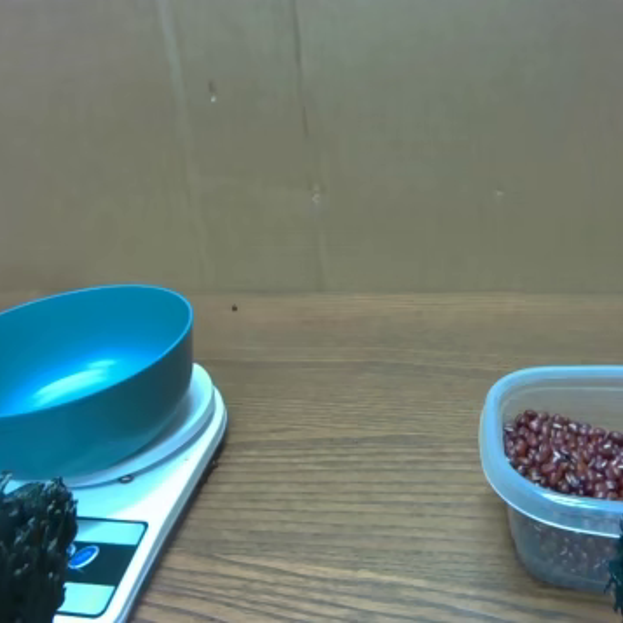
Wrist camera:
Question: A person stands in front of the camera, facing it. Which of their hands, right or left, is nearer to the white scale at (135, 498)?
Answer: right

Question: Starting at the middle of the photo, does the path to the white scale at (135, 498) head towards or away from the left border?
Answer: towards

